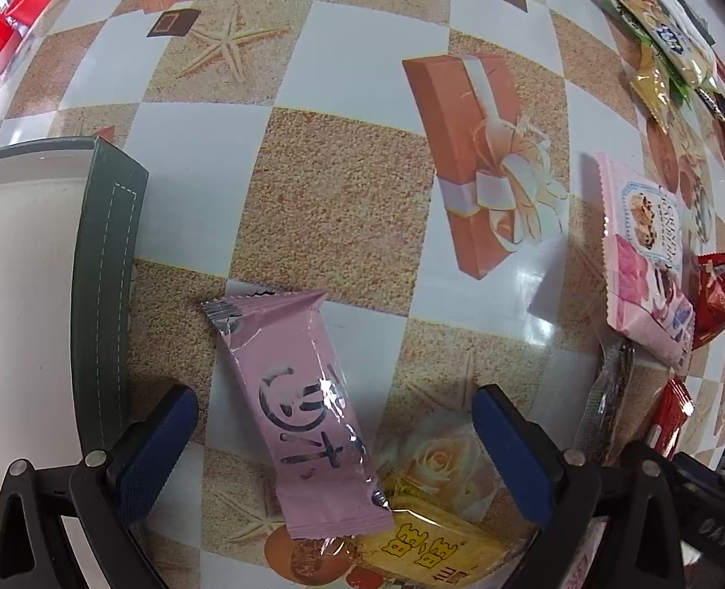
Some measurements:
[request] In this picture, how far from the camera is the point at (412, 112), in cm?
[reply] 11 centimeters
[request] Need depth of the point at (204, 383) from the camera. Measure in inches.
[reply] 4 inches
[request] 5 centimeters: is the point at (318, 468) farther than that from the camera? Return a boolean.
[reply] true
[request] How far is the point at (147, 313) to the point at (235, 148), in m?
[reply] 0.07 meters
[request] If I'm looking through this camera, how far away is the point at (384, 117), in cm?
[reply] 11 centimeters
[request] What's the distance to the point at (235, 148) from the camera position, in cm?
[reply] 10 centimeters
